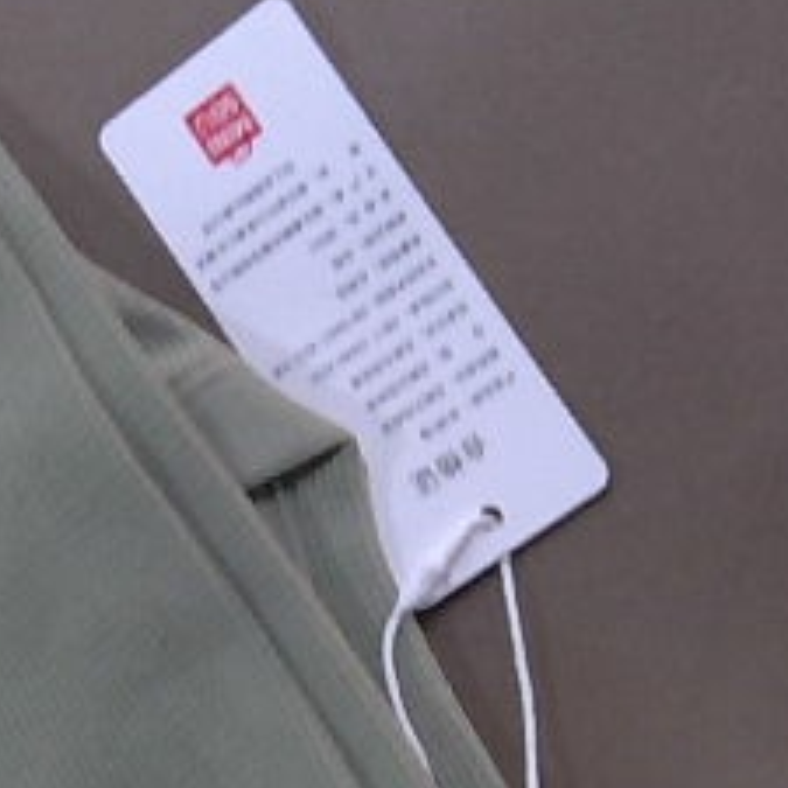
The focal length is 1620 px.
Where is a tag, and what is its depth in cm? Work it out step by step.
Pixel: (330, 271)
Edge pixels: (186, 65), (516, 544)
Span in the image = √((516 − 186)² + (544 − 65)²) = 582 px
True span ≈ 10.0 cm
Depth = focal length × true span / span in the image = 1620 × 10.0 / 582 = 27.8 cm
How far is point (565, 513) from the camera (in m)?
0.266
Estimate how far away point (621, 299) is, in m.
0.266
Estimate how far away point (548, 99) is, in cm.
26.8
